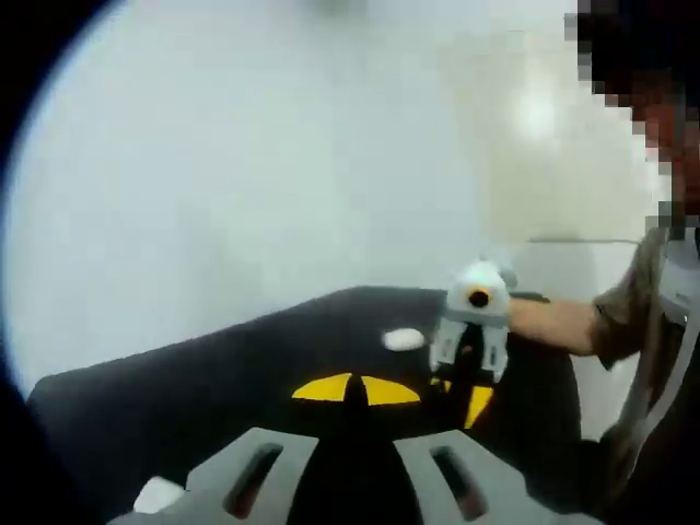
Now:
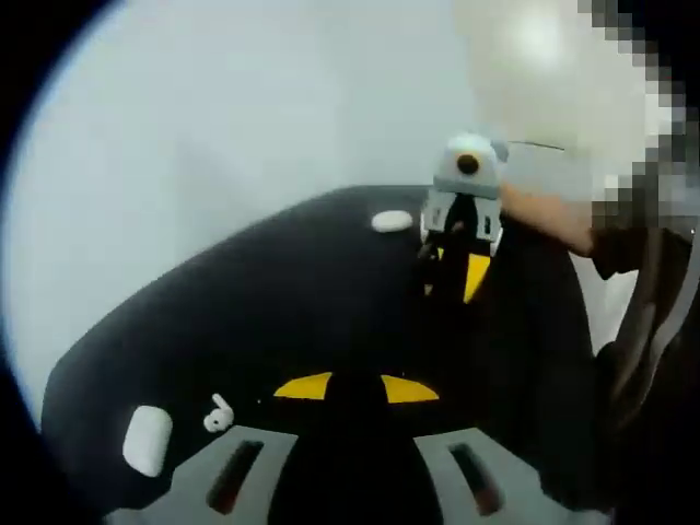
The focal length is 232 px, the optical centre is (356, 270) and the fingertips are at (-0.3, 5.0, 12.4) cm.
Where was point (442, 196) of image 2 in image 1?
[453, 325]
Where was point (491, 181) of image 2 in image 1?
[499, 310]
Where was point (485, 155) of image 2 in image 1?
[494, 289]
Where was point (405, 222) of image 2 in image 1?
[415, 342]
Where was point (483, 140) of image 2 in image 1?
[493, 269]
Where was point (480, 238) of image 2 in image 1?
[485, 369]
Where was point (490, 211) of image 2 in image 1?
[497, 340]
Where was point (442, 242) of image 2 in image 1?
[450, 375]
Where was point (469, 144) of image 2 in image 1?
[480, 278]
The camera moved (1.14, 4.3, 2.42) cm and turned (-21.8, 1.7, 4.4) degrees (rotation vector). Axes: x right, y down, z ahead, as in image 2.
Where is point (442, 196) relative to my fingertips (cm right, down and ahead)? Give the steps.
Match in image 1: (453, 325)
Lens distortion: too large to triangulate
Depth ≈ 24.3 cm
Right of the camera ≈ 9.8 cm
Down from the camera ≈ -8.5 cm
From the fingertips = (right, down, depth) - fingertips = (9.8, -8.5, 24.3) - (-0.3, 5.0, 12.4) = (10.1, -13.5, 11.9) cm
Between the fingers? no
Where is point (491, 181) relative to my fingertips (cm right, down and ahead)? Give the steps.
Match in image 1: (499, 310)
Lens distortion: too large to triangulate
Depth ≈ 20.1 cm
Right of the camera ≈ 14.2 cm
Down from the camera ≈ -9.4 cm
From the fingertips = (right, down, depth) - fingertips = (14.2, -9.4, 20.1) - (-0.3, 5.0, 12.4) = (14.5, -14.4, 7.7) cm
Between the fingers? no
